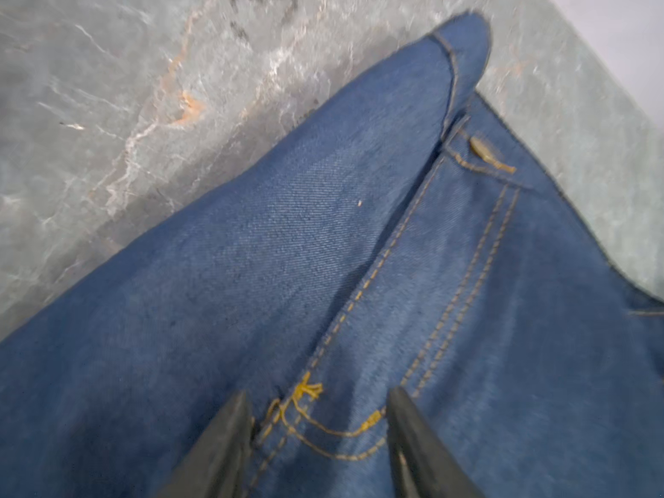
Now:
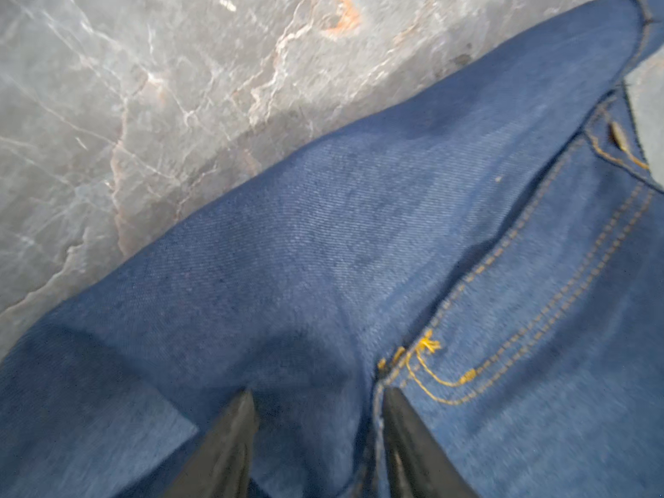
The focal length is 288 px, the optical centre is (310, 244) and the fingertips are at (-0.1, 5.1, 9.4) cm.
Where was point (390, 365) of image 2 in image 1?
[261, 423]
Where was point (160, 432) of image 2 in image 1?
out of view
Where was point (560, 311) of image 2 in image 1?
[455, 323]
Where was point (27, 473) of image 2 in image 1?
out of view
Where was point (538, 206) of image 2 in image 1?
[409, 222]
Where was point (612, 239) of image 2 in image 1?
[492, 241]
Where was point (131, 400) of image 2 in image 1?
out of view
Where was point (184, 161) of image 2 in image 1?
[45, 262]
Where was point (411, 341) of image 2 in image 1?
[287, 390]
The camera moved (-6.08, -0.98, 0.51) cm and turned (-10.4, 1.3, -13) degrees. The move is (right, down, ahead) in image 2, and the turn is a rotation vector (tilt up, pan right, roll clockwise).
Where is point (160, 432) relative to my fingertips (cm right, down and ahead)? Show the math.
Match in image 1: out of view, so can't triangulate
Depth ≈ 9.6 cm
Right of the camera ≈ -5.0 cm
Down from the camera ≈ 5.8 cm
From the fingertips = (right, down, depth) - fingertips = (-5.0, 5.8, 9.6) - (-0.1, 5.1, 9.4) = (-4.9, 0.7, 0.2) cm
Between the fingers? maybe
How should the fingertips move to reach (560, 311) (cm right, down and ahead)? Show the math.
Match in image 1: (455, 323)
Lens distortion: small
Without the rotation = (455, 323) rotated by (10.4, -1.3, 13) degrees = (427, 297)
Parallax in x = 427 - 560 = -133 px
Pixels from centre = 427 - 310 = 117 px
Depth = (focal length × move right - pixels from centre × move ahead) / parallax = (288 × (-6.08) - 117 × 0.51) / (-133) = (-1751.04 - 59.67) / (-133) = -1810.71 / (-133) = 13.6 cm
Right of the camera ≈ 11.8 cm
Down from the camera ≈ 2.9 cm
From the fingertips = (right, down, depth) - fingertips = (11.8, 2.9, 13.6) - (-0.1, 5.1, 9.4) = (11.9, -2.2, 4.2) cm
Between the fingers? no
